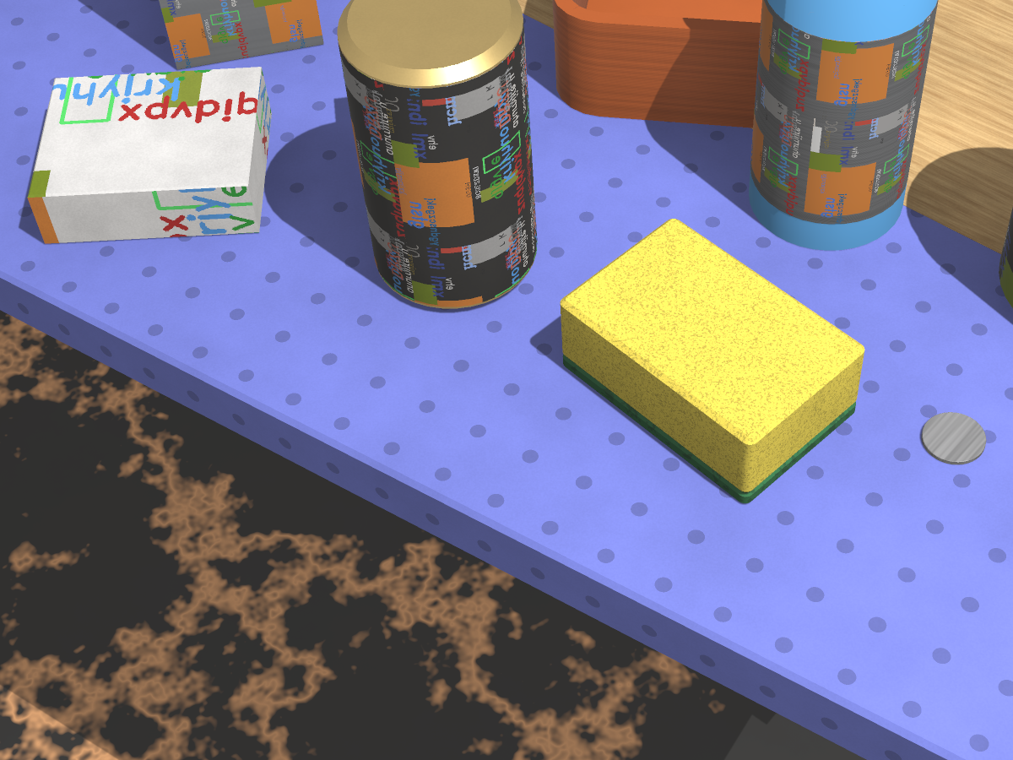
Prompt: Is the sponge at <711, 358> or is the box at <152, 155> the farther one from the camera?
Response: box

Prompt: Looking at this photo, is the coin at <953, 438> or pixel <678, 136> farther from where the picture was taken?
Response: pixel <678, 136>

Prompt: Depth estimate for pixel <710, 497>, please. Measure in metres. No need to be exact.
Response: 0.61

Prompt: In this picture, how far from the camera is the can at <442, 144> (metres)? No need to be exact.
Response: 0.61

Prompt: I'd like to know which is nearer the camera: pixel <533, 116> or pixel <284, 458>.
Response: pixel <533, 116>

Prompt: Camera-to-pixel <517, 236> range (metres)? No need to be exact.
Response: 0.66

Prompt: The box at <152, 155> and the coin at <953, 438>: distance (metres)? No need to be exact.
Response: 0.34

